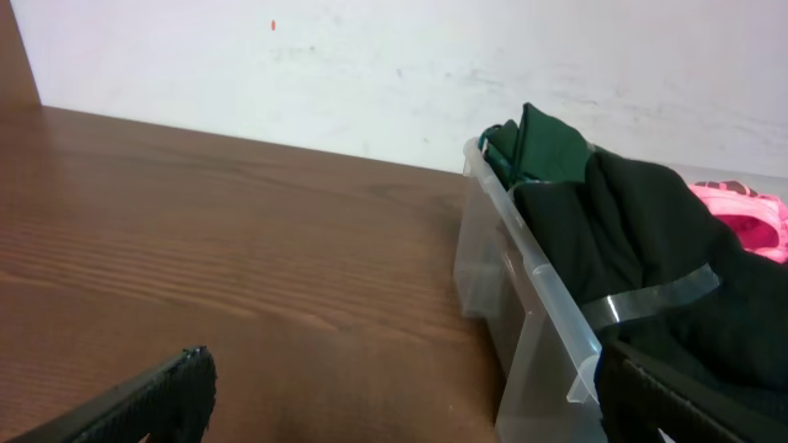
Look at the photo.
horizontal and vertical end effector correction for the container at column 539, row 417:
0.079 m to the right, 0.119 m down
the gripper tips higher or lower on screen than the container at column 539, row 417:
higher
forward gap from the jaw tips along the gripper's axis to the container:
0.077 m
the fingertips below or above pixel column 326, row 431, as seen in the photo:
above
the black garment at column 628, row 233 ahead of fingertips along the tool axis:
0.103 m
